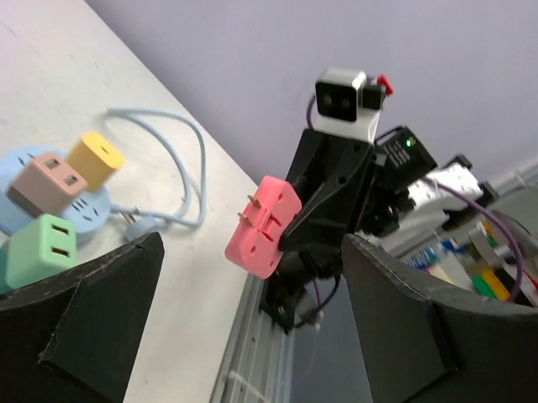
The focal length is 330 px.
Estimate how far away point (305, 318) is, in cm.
55.7
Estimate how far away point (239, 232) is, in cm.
20.9
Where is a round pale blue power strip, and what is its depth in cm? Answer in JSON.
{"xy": [94, 210], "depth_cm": 32.1}
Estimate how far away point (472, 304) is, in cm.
6.8
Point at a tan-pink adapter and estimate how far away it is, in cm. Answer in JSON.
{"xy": [48, 185], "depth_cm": 25.0}
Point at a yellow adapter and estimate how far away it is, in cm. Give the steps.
Location: (95, 159)
Edge pixels: (77, 143), (109, 177)
Apparent span = sqrt((109 - 77)**2 + (177 - 143)**2) = 47 px
Real span ~ 4.2 cm
Depth = focal length * real span / apparent span = 330 * 4.2 / 47 = 29.5 cm
